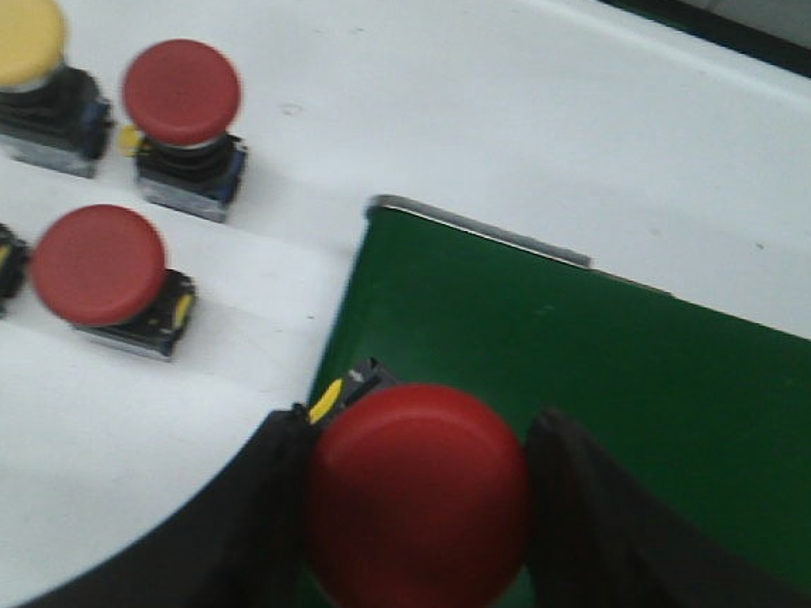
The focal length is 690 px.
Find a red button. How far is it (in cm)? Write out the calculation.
Position in the image: (98, 262)
Opposite edges: (97, 206), (97, 325)
Size in pixels = 325 - 206 = 119 px
Real size: about 3.7 cm
Distance from the camera = focal length * real size / size in pixels = 690 * 3.7 / 119 = 21.5 cm
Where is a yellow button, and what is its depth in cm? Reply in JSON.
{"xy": [13, 29], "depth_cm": 22.5}
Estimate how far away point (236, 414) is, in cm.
27.8
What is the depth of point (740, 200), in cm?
34.6
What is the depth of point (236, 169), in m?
0.28
